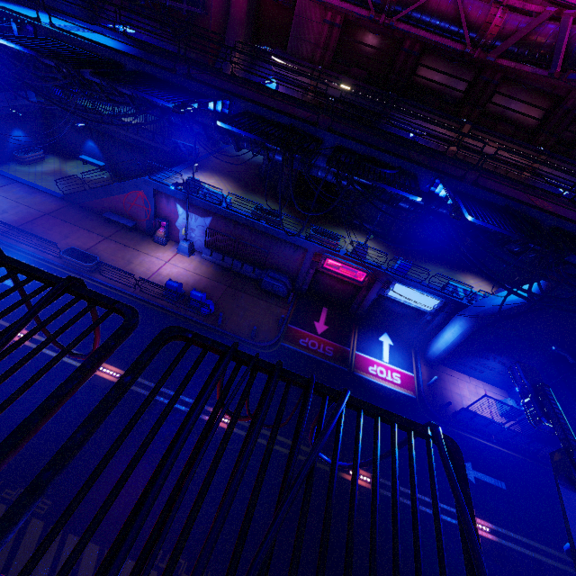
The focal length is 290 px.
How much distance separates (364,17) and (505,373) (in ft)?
78.3

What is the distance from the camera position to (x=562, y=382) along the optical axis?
56.9ft

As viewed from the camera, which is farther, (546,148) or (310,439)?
(546,148)

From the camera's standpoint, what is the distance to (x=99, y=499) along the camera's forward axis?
11.2 m

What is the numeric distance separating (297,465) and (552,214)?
1452 cm

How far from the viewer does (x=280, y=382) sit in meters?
17.0

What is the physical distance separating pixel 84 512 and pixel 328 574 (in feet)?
31.9

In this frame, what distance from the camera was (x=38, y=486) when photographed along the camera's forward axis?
168 cm

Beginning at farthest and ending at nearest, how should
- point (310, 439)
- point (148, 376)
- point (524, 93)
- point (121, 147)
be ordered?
point (121, 147) > point (524, 93) > point (148, 376) > point (310, 439)

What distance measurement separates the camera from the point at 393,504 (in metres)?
2.14

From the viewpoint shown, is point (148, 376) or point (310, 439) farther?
point (148, 376)

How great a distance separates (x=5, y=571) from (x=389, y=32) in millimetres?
30036

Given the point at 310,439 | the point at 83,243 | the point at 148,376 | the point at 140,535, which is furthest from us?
the point at 83,243

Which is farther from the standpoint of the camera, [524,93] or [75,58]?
[524,93]

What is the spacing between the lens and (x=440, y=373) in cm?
2075

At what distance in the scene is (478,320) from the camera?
1795 cm

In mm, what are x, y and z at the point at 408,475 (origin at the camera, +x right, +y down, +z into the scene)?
(6274, 9799, 15039)

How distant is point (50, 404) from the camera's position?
6.54ft

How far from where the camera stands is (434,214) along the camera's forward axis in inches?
479

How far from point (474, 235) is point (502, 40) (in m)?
9.94

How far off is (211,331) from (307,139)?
12.8 meters

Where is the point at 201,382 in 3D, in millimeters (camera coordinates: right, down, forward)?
(-4740, 5182, 15719)

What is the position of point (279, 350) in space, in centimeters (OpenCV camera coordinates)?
(-55, 406, 1867)
